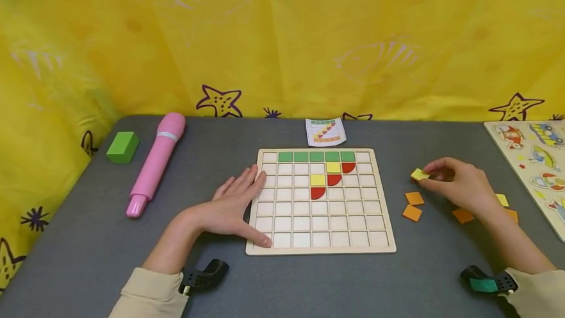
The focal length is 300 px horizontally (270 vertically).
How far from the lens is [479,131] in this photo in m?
0.609

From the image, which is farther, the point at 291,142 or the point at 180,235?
the point at 291,142

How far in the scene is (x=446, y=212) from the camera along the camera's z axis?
476 mm

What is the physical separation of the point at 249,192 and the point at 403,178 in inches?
10.76

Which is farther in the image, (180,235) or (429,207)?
(429,207)

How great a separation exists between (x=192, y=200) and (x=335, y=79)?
1.148 ft

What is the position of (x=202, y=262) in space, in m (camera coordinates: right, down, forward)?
(-0.113, 0.164, 0.448)

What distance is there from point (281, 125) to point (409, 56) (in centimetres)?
29.1

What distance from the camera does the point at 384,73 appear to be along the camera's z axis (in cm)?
53.4

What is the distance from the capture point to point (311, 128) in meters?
0.621

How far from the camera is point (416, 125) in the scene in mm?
630

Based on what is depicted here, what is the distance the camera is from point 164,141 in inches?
22.46

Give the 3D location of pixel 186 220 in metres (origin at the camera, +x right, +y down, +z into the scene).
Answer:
(-0.125, 0.090, 0.412)

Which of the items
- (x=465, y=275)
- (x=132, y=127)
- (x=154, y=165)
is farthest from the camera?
(x=132, y=127)

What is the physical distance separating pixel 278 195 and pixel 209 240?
13.1cm

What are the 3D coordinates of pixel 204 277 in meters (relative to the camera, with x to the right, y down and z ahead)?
(-0.098, 0.168, 0.401)

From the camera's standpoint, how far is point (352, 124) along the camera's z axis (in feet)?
2.056

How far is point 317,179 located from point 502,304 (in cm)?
32.9

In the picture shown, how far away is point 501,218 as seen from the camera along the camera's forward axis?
37.6 cm

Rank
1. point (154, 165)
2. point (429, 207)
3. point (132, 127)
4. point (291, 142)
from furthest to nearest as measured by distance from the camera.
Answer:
point (132, 127) → point (291, 142) → point (154, 165) → point (429, 207)

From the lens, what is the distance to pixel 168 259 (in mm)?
387

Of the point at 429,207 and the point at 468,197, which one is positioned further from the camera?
the point at 429,207

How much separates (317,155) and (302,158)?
3.1cm
